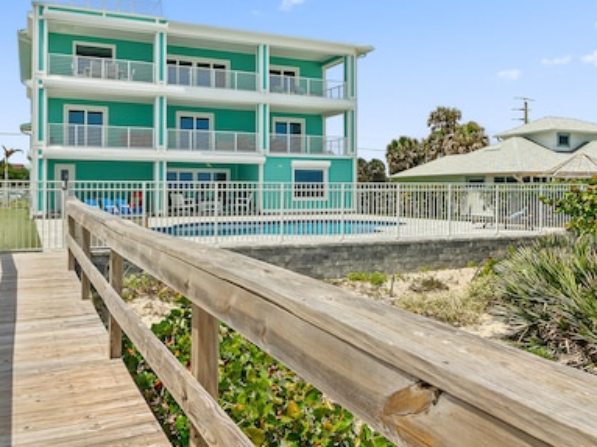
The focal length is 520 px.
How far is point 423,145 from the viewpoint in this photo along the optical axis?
42.8m

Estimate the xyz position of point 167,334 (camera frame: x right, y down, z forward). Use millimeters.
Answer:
(-1220, 1021, 4882)

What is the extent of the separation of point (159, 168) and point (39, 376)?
65.2 feet

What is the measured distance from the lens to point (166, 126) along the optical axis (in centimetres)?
2293

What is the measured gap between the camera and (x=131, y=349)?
4.42 m

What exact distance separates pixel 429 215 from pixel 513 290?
621 cm

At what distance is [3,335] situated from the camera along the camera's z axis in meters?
4.65

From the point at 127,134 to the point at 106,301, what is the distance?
2049cm

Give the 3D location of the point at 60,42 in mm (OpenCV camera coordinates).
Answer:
(-10321, -7831, 22018)

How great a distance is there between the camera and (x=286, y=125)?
88.9 ft

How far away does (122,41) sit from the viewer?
23.3 meters

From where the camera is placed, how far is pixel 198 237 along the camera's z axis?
42.1 ft

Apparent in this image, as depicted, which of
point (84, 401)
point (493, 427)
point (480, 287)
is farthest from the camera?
point (480, 287)

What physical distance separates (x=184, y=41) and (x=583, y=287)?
70.2 ft

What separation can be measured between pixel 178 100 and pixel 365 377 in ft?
79.4

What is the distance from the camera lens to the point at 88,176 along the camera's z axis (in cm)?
2264

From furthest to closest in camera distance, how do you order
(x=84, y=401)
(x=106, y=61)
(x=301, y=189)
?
(x=106, y=61), (x=301, y=189), (x=84, y=401)

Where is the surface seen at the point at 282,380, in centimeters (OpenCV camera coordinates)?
(-12, 120, 407)

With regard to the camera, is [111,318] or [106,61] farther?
[106,61]

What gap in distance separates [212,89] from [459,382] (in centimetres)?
2418

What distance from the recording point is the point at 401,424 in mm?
950

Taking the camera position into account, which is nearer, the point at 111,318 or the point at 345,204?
the point at 111,318
